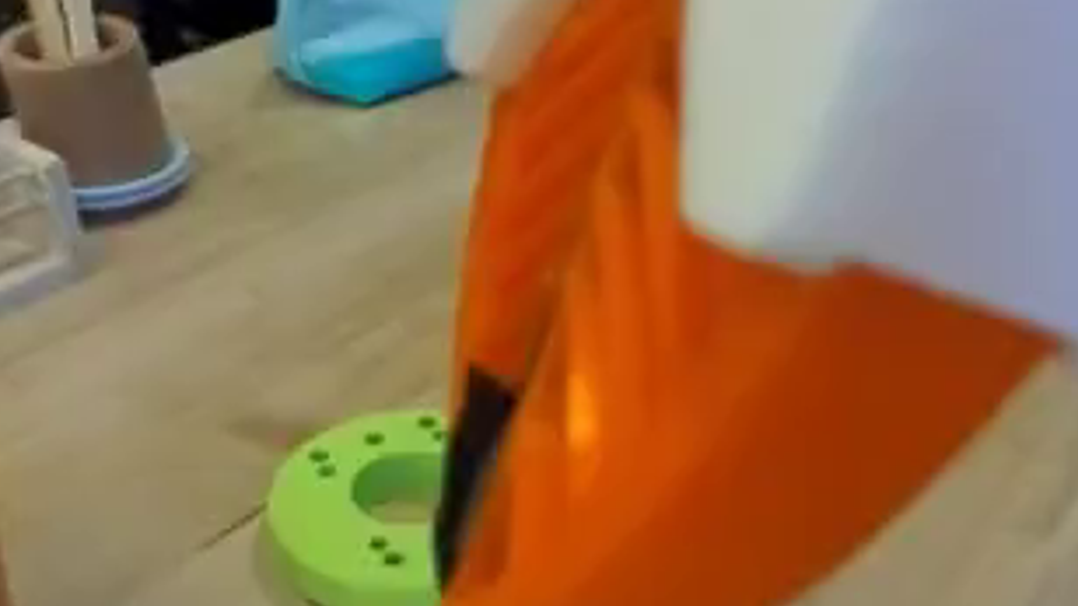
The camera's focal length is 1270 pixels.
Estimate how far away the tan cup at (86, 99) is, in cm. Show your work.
Actual size ≈ 5.6 cm
Endpoints: (19, 120), (153, 80)
Size in pixels = sqrt((153 - 19)^2 + (120 - 80)^2) = 140 px
Distance = focal length * actual size / size in pixels = 1270 * 5.6 / 140 = 50.8 cm
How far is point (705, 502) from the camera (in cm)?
10.9
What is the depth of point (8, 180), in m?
0.492
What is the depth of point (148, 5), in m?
2.642
